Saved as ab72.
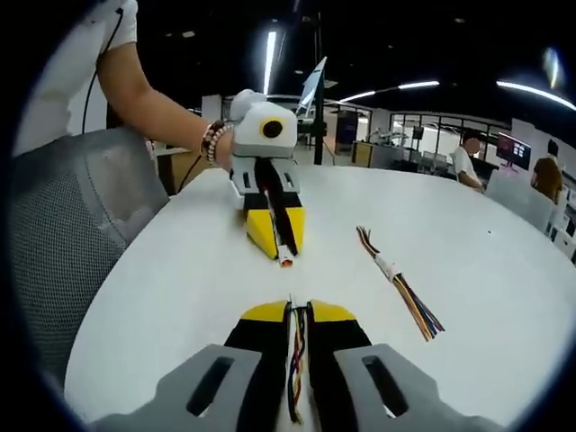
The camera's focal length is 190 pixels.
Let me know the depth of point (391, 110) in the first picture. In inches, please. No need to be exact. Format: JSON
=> {"answer_in": 202}
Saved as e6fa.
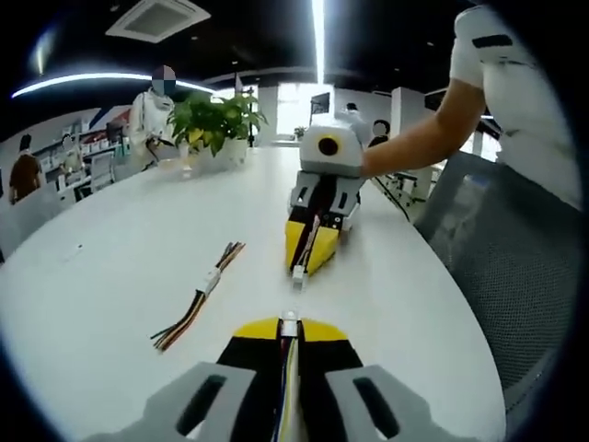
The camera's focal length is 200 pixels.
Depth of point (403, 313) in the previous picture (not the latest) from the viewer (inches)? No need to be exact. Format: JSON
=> {"answer_in": 5}
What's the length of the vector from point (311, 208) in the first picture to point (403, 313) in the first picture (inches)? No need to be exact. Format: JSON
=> {"answer_in": 8}
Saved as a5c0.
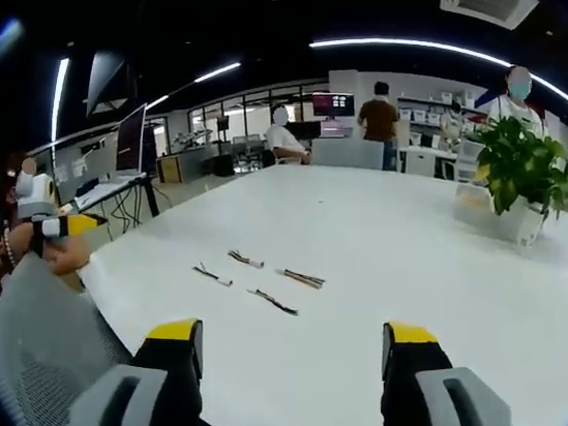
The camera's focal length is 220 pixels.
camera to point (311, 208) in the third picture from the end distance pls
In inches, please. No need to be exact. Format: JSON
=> {"answer_in": 11}
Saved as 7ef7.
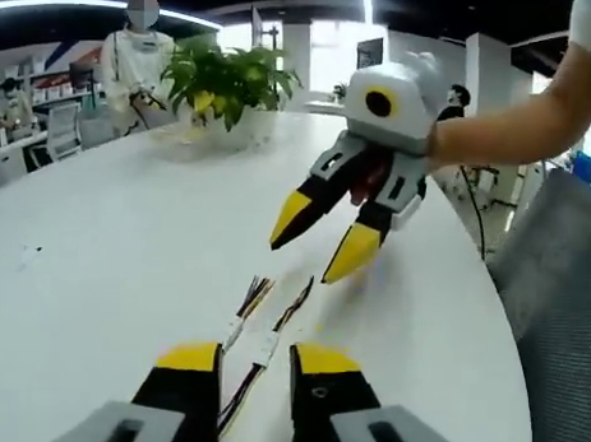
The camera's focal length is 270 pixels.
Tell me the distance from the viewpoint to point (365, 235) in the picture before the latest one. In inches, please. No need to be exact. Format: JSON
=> {"answer_in": 18}
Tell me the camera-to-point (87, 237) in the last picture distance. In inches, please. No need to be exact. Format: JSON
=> {"answer_in": 12}
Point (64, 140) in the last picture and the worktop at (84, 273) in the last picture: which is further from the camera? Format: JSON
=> {"answer": "point (64, 140) in the last picture"}
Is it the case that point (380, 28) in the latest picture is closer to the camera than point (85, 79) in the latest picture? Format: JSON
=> {"answer": false}
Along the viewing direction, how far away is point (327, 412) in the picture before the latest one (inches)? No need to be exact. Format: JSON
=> {"answer_in": 5}
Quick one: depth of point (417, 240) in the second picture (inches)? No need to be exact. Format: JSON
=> {"answer_in": 10}
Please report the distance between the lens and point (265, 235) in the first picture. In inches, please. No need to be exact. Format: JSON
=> {"answer_in": 7}
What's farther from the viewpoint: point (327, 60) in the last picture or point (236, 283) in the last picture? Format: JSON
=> {"answer": "point (327, 60) in the last picture"}
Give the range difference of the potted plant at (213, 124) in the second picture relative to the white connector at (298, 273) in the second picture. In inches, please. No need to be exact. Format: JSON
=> {"answer_in": 15}
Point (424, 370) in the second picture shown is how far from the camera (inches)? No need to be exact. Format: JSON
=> {"answer_in": 3}
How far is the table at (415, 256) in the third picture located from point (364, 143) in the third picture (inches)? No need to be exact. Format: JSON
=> {"answer_in": 36}
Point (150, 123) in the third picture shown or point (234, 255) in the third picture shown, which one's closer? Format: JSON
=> {"answer": "point (234, 255) in the third picture shown"}
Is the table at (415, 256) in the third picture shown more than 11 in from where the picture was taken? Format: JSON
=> {"answer": true}
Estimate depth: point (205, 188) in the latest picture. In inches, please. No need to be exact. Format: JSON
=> {"answer_in": 18}
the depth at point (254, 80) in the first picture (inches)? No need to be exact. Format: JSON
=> {"answer_in": 173}
